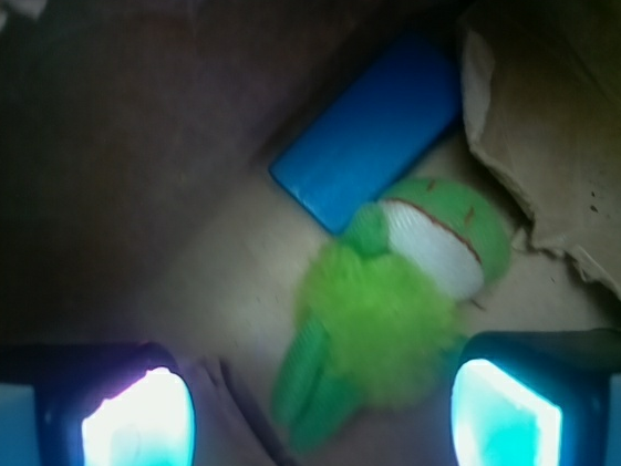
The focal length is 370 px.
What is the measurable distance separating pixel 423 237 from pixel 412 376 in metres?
0.032

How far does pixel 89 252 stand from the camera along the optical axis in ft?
0.328

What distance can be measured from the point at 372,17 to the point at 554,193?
0.250ft

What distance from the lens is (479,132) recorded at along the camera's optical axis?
0.303 ft

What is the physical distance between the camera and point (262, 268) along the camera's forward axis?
0.116 metres

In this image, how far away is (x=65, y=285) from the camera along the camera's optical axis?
100mm

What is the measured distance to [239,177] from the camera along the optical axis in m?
0.113

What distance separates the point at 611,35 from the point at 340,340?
0.410 ft

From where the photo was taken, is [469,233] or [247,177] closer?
[469,233]

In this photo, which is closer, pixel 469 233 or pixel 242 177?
pixel 469 233

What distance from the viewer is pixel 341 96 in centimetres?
10.8

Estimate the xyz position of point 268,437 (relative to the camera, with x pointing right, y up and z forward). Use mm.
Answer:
(-13, -64, 112)

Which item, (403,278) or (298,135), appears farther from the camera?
(298,135)

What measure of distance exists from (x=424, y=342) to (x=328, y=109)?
0.071 metres

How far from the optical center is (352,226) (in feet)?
0.293

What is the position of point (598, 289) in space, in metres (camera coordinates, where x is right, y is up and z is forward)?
(0.088, -0.017, 0.106)

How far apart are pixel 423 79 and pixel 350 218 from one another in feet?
0.150

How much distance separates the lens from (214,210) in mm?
113

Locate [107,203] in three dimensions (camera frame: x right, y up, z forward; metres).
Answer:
(-0.055, 0.008, 0.096)

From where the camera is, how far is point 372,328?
82 mm

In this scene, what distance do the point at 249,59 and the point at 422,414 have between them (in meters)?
0.114
